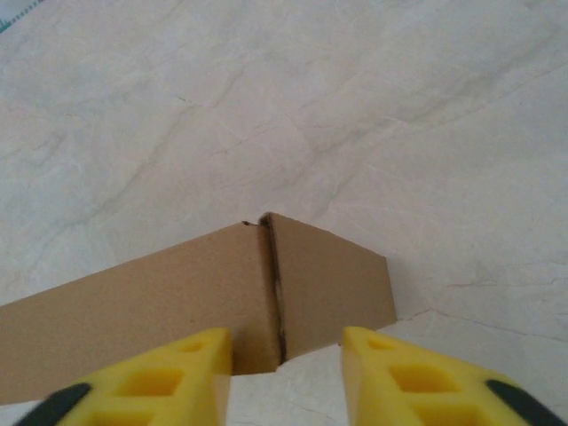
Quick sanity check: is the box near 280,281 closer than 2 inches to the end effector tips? Yes.
